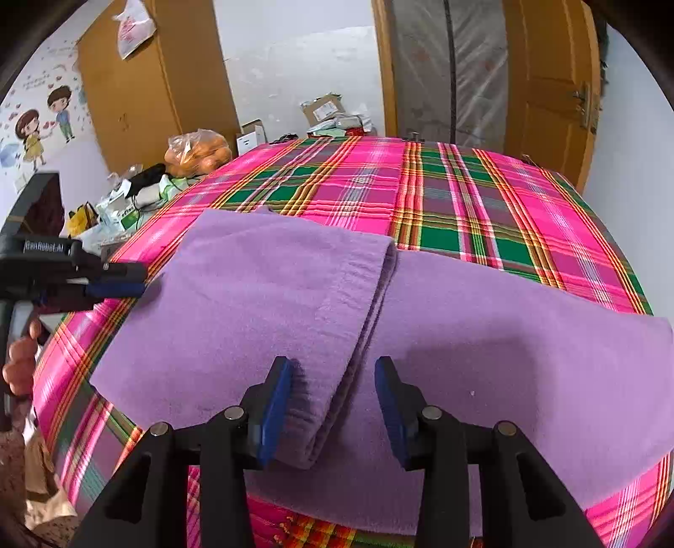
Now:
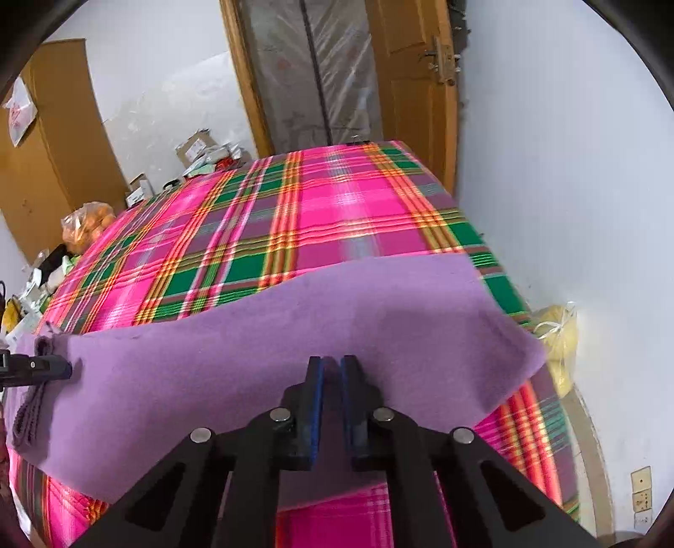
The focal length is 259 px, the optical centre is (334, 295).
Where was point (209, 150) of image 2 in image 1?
[341, 115]
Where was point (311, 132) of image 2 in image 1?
[436, 128]
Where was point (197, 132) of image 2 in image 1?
[329, 94]
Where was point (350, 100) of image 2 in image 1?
[479, 109]
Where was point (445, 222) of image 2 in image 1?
[625, 270]
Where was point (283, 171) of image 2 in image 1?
[482, 165]
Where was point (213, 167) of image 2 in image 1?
[343, 133]
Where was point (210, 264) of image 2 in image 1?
[469, 232]
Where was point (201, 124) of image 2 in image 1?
[331, 88]
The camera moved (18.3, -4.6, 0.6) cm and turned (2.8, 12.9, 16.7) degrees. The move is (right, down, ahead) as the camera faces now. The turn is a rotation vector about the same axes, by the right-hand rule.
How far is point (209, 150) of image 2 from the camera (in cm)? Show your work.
Same point in image 1: (341, 115)
Lens distortion: too large to triangulate
Estimated depth ≈ 110.8 cm
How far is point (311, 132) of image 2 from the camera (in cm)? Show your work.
Same point in image 1: (436, 128)
Lens distortion: too large to triangulate
Estimated depth ≈ 152.7 cm
